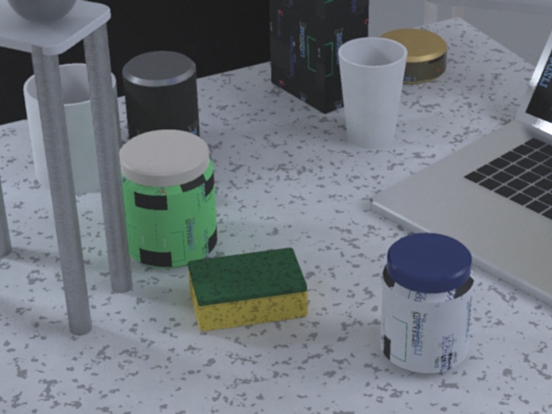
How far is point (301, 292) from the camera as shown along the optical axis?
106.2cm

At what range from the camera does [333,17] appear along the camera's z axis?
132.8 cm

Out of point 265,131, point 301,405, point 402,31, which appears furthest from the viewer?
point 402,31

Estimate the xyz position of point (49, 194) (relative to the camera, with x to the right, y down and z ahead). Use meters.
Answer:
(-0.229, -0.013, 1.255)

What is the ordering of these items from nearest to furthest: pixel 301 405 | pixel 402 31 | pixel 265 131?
pixel 301 405 → pixel 265 131 → pixel 402 31

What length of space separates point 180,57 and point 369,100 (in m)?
0.198

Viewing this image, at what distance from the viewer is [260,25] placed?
184.6 centimetres

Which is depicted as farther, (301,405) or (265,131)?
(265,131)

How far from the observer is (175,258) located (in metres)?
1.130

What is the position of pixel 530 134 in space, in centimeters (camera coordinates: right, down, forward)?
(26.6, -7.6, 131.3)

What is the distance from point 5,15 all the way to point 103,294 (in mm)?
277

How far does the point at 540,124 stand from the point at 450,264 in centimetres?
40.0

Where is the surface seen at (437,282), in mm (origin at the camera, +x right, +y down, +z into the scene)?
(124, 58, 959)

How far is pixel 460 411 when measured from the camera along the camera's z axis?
974 millimetres

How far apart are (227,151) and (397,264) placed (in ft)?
1.276

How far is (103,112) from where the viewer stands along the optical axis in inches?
39.86

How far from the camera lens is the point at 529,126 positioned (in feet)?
4.353

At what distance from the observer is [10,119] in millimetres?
1736

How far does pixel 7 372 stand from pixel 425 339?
343 millimetres

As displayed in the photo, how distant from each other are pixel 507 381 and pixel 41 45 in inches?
17.74

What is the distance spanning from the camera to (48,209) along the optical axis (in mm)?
1232
